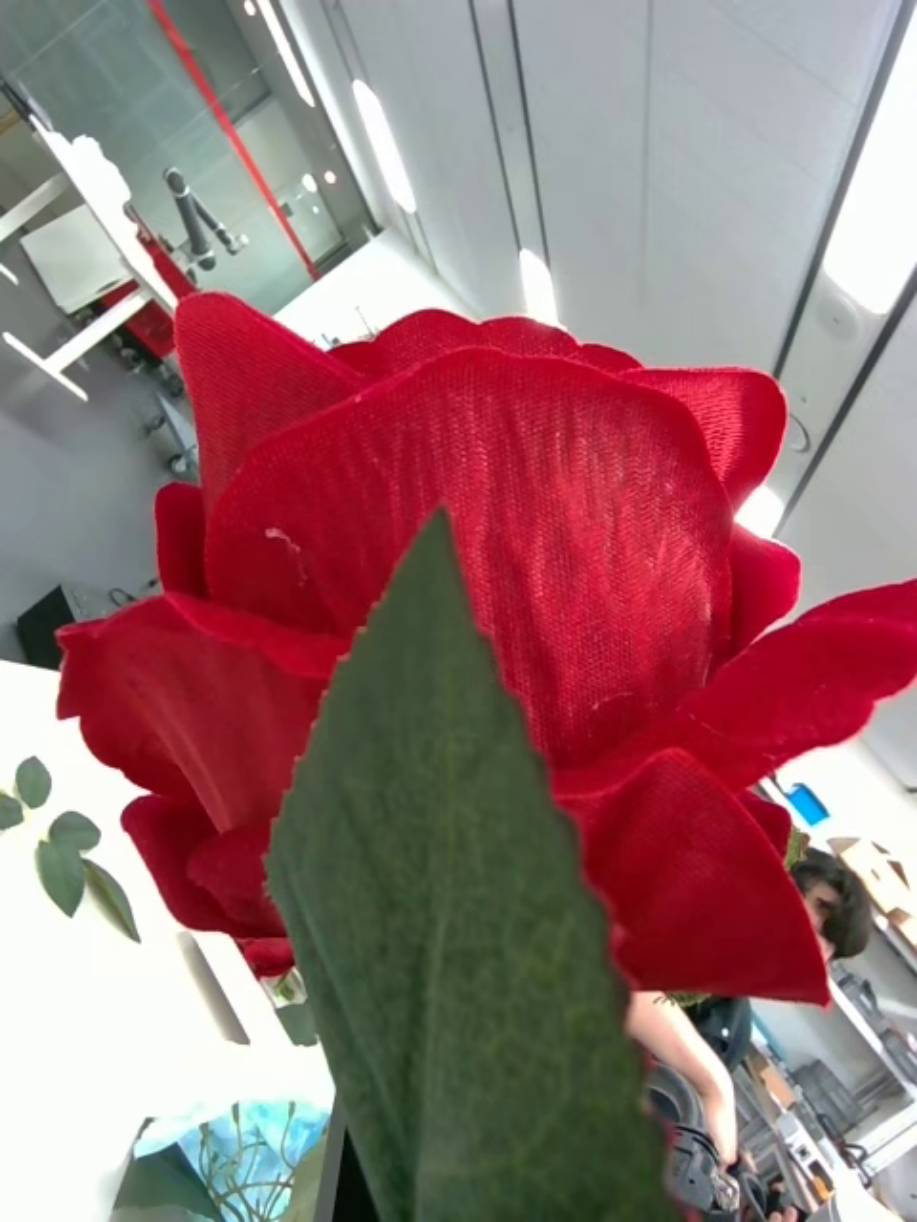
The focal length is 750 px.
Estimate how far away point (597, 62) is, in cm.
313.3
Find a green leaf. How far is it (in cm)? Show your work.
Location: (109, 892)
Opposite edges: (85, 859), (138, 934)
Apparent size = sqrt((138 - 85)**2 + (934 - 859)**2) = 92 px
Actual size ~ 6.8 cm
Depth = focal length * actual size / apparent size = 750 * 6.8 / 92 = 55.4 cm
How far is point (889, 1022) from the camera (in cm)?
417.8
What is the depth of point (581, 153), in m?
3.618
